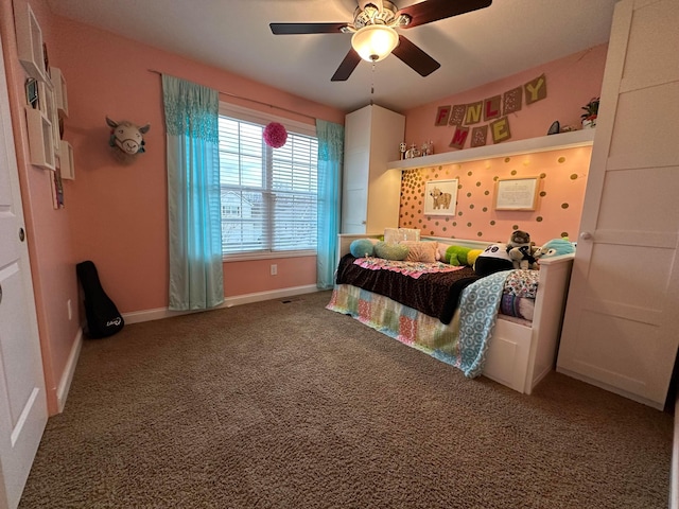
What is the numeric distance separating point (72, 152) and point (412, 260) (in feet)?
9.94

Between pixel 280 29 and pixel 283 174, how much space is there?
5.57 ft

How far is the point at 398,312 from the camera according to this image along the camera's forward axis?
2.44 meters

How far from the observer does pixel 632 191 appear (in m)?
1.60

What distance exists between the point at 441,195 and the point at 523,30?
1.55 meters

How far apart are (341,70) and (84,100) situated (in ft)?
6.55

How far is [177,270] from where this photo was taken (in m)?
2.69

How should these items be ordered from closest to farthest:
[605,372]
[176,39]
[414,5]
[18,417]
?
[18,417] → [414,5] → [605,372] → [176,39]

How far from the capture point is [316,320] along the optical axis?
8.89 feet

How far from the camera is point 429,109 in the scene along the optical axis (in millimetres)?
3299

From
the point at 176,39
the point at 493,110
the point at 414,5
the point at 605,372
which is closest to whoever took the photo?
the point at 414,5

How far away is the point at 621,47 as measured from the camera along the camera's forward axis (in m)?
1.58

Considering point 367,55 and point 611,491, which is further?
point 367,55

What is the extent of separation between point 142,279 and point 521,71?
3.93 meters

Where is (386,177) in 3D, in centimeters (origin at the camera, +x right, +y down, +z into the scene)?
(60, -97, 354)

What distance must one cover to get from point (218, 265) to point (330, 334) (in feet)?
4.59

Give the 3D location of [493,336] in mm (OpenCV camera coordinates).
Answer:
(993, 529, 1804)

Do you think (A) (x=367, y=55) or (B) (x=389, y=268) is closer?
(A) (x=367, y=55)

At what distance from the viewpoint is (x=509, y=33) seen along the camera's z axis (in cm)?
203

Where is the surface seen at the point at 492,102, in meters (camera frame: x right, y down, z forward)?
(1.51, -1.50, 2.76)

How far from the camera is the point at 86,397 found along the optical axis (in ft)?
5.01

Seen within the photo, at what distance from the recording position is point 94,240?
7.61ft
